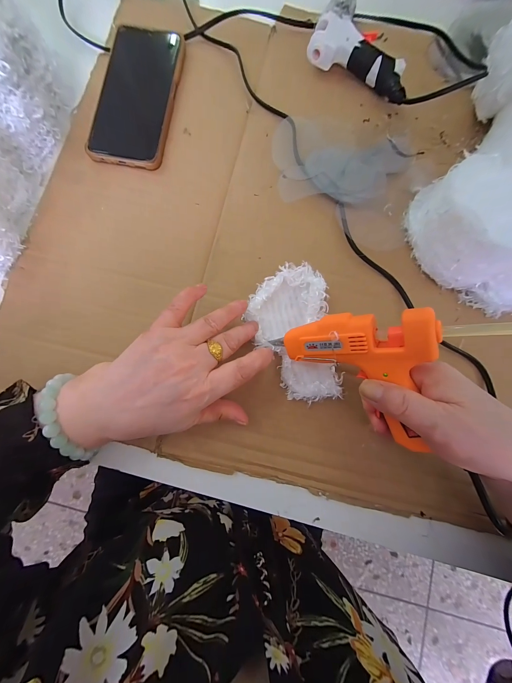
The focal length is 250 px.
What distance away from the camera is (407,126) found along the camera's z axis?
0.295 meters

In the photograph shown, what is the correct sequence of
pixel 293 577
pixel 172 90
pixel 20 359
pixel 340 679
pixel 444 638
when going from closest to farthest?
pixel 340 679 < pixel 293 577 < pixel 20 359 < pixel 172 90 < pixel 444 638

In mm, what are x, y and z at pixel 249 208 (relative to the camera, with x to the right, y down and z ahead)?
(-7, -145, 272)

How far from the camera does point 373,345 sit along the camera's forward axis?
181 millimetres

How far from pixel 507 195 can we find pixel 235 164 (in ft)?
0.861

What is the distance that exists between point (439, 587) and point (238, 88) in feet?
5.136

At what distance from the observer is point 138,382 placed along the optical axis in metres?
0.184

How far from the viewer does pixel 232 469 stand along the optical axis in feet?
0.773

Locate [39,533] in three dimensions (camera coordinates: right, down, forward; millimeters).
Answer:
(-823, 728, 947)

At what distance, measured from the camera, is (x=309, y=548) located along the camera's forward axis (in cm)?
25.7

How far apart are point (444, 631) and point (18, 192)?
5.570 ft

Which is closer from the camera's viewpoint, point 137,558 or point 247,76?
point 137,558

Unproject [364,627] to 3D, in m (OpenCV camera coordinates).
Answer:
(0.080, 0.213, 0.185)

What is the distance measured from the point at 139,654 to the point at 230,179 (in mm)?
378

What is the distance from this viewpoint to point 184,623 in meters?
0.154

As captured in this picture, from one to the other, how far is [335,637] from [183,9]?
2.127ft

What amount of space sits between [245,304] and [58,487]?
3.930 ft

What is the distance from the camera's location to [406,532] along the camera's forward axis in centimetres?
25.6

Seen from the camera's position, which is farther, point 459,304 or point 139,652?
point 459,304

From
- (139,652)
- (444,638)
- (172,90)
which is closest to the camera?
(139,652)

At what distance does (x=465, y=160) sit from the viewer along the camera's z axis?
9.21 inches

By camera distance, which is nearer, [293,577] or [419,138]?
[293,577]

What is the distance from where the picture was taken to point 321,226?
263 millimetres
